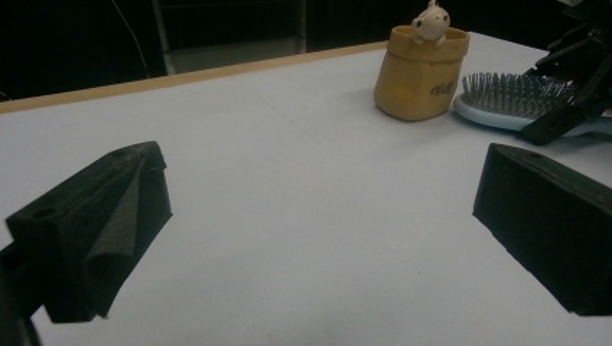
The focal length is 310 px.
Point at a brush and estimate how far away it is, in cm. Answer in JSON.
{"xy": [505, 101], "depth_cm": 30.1}
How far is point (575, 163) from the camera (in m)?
0.263
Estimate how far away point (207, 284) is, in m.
0.161
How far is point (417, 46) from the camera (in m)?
0.277
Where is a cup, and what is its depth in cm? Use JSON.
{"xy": [422, 71], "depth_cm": 28.6}
